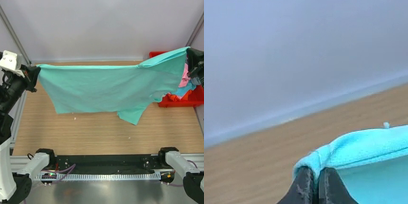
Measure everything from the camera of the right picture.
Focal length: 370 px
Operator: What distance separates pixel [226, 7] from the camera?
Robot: around 68 cm
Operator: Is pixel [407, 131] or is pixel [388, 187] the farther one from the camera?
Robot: pixel [388, 187]
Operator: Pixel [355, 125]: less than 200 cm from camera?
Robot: yes
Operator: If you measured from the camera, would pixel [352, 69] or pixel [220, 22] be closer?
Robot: pixel [220, 22]
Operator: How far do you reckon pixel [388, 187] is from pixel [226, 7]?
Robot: around 56 cm
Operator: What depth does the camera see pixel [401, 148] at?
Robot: around 15 cm
